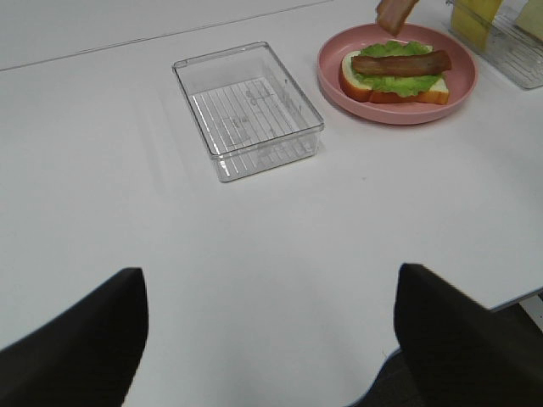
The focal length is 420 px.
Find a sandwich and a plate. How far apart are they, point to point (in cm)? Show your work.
Sandwich: at (391, 72), depth ≈ 54.5 cm
Plate: at (461, 78), depth ≈ 56.0 cm
Difference across the image ≈ 9.6 cm
Depth difference = 56.0 - 54.5 = 1.5 cm
Straight-line distance = √(difference across the image² + depth difference²) = √(9.6² + 1.5²) = 9.7 cm
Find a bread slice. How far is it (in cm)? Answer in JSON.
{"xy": [357, 91], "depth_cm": 54.5}
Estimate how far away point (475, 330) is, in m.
0.08
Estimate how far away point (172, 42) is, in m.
0.67
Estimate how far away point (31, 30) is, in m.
0.71
